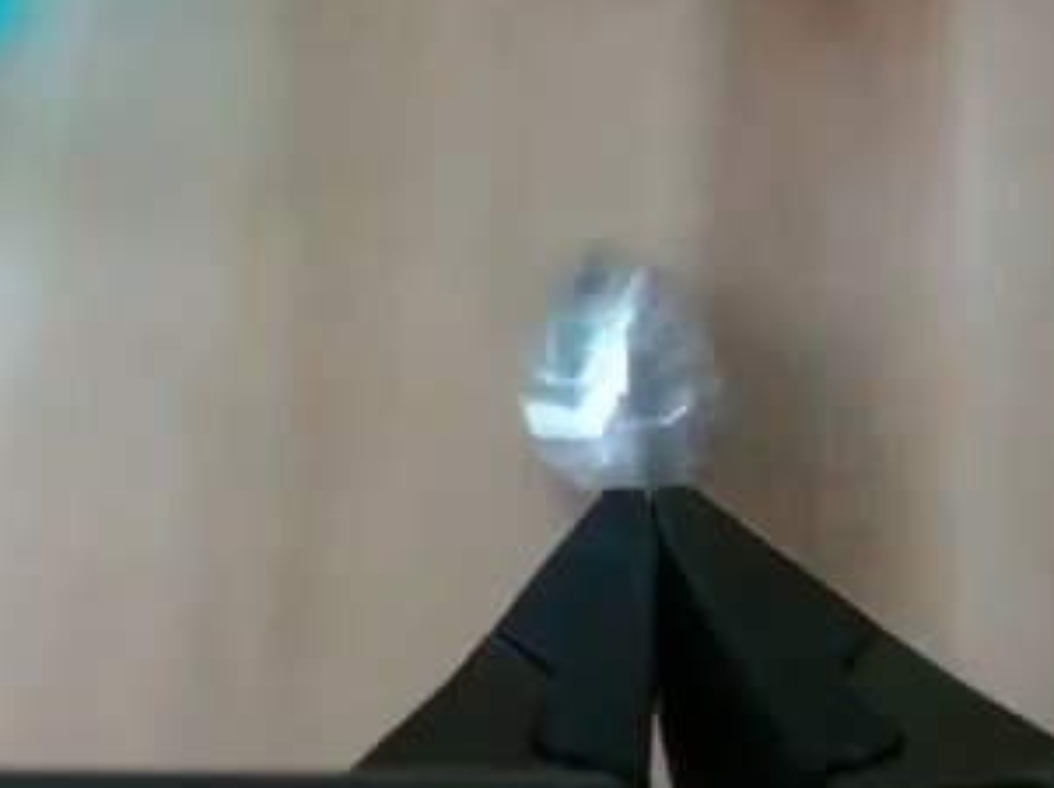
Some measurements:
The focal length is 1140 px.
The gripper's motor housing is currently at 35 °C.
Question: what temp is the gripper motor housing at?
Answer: The motor housing is at 35 °C.

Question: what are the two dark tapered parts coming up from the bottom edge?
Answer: gripper fingers

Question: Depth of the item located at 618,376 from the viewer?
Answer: Roughly 190 millimetres

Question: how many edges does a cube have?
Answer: 12 edges

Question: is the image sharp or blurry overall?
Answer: blurry, low detail

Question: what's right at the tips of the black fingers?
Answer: a shiny, clear or silvery crinkled object

